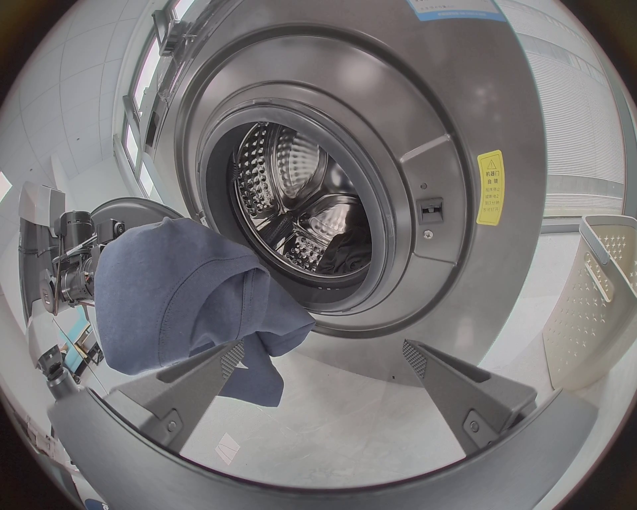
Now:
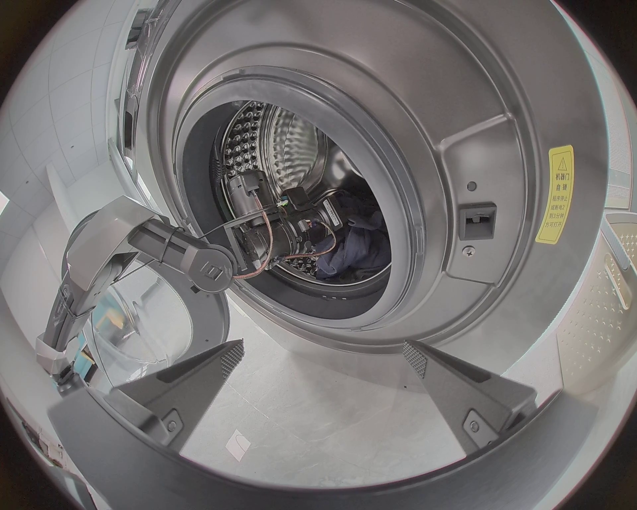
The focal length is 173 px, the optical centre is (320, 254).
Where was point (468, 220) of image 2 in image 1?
[424, 210]
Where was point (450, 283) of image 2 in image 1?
[418, 262]
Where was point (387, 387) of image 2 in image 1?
[376, 381]
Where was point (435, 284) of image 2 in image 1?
[407, 264]
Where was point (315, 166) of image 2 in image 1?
[316, 174]
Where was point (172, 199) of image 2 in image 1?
[188, 194]
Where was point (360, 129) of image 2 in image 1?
[347, 148]
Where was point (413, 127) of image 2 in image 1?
[382, 147]
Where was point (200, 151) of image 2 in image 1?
[221, 154]
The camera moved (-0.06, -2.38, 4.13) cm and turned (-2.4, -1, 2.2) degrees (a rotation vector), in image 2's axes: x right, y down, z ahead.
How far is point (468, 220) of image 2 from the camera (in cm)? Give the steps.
Same point in image 1: (424, 210)
Lens distortion: too large to triangulate
Depth by eye ≈ 8.1 cm
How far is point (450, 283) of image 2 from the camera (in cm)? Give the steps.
Same point in image 1: (418, 262)
Lens distortion: too large to triangulate
Depth by eye ≈ 11.0 cm
